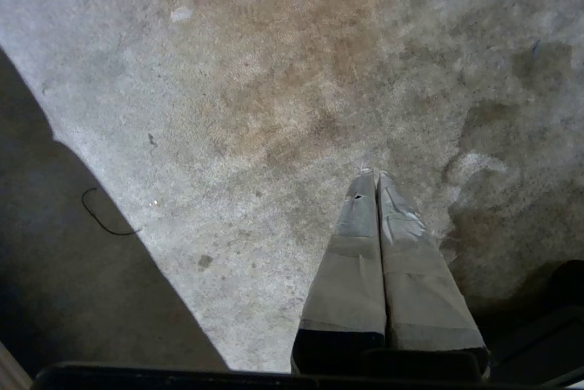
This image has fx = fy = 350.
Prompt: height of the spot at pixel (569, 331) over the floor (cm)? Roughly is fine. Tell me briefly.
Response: Relative to the floor, the height of the spot at pixel (569, 331) is 19 cm.

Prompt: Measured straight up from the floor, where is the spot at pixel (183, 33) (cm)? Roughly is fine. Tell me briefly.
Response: Measured up from the floor, the spot at pixel (183, 33) is at 0 cm.

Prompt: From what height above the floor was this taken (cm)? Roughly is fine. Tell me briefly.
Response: The camera is 48 cm above the floor.

